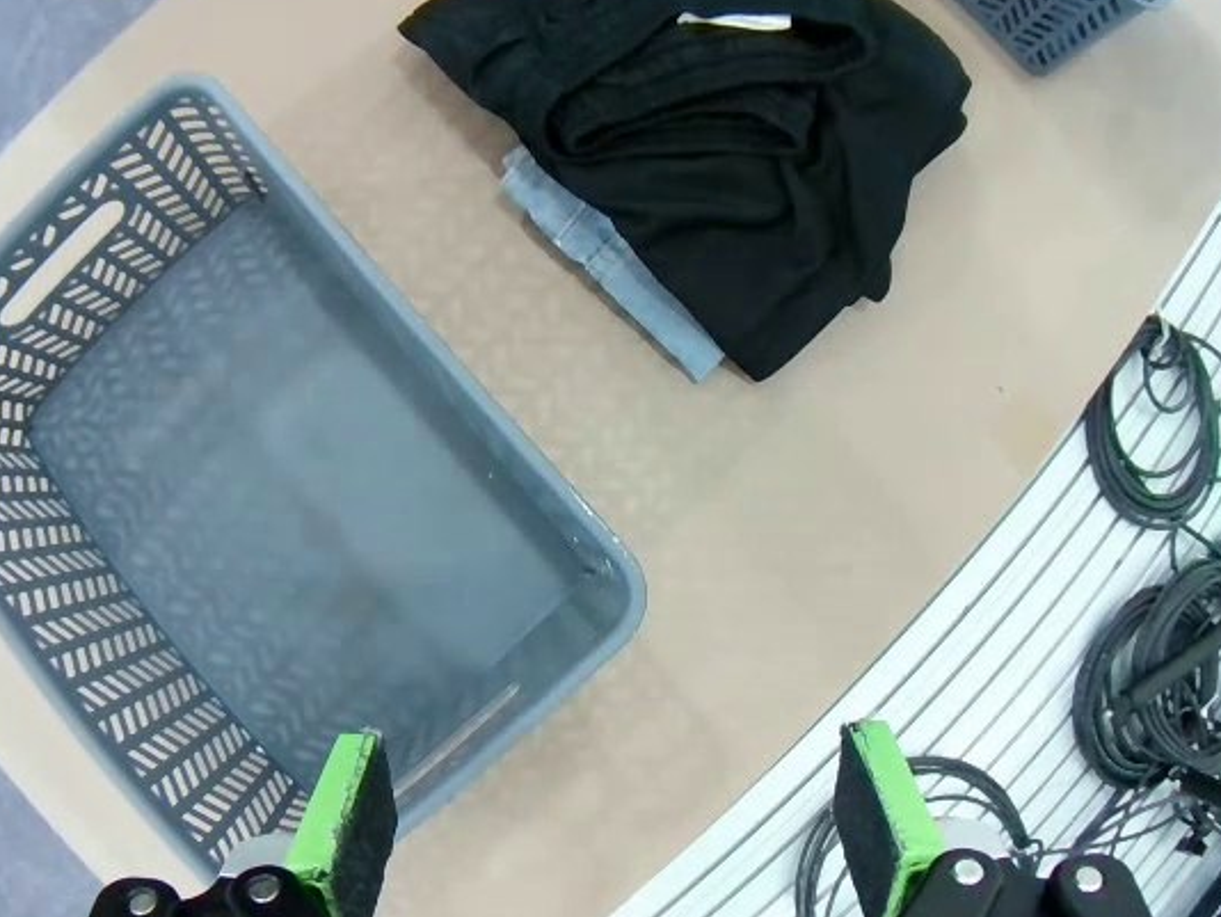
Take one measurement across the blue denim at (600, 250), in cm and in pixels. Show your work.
Physical span ≈ 15.5 cm
Edges: (506, 156), (715, 365)
Span in pixels = √((715 − 506)² + (365 − 156)²) = 296 px
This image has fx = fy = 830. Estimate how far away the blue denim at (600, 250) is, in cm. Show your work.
Distance = focal length × physical span ÷ span in pixels = 830 × 15.5 ÷ 296 = 43.5 cm
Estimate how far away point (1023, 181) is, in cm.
45.6
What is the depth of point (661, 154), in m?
0.37
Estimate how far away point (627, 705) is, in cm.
42.9
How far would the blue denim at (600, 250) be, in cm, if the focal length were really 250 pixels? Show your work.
Distance = focal length × physical span ÷ span in pixels = 250 × 15.5 ÷ 296 = 13.1 cm
